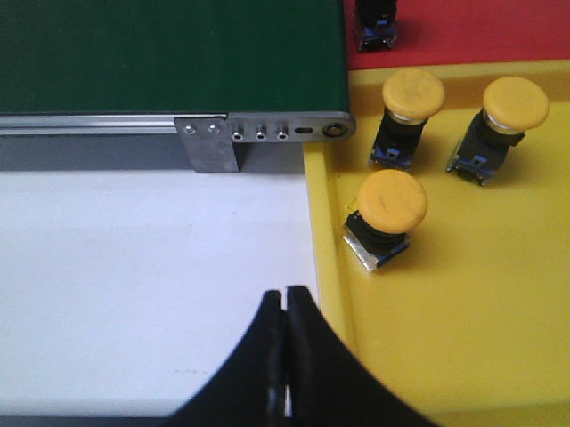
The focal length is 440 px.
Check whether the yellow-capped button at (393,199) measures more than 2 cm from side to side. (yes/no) yes
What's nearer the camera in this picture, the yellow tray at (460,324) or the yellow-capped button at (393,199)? the yellow-capped button
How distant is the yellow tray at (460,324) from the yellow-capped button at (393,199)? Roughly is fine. 11 cm
